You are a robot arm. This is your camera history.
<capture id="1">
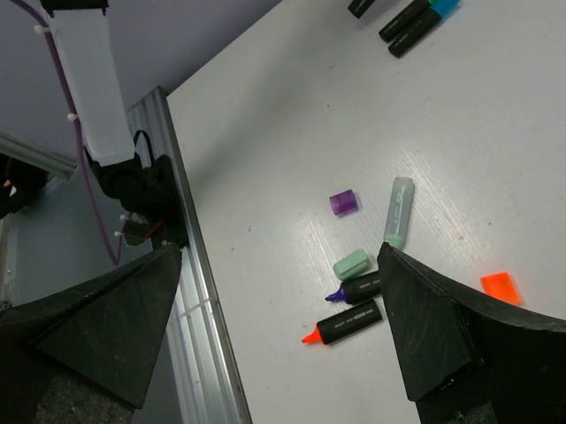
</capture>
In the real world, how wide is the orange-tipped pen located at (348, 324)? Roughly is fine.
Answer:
1 in
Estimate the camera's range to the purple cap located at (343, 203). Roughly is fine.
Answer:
17 in
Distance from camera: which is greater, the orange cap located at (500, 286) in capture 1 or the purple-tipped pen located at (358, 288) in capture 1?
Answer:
The purple-tipped pen
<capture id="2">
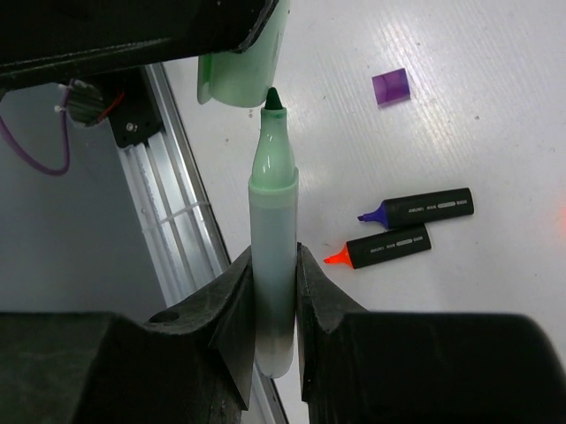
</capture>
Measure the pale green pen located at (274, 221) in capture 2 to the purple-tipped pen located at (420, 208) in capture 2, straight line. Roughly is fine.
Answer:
9 in
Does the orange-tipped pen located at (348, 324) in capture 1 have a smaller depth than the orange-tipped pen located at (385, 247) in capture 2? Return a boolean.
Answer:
False
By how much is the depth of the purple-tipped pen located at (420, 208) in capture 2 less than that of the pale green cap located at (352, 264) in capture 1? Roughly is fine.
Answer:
4 in
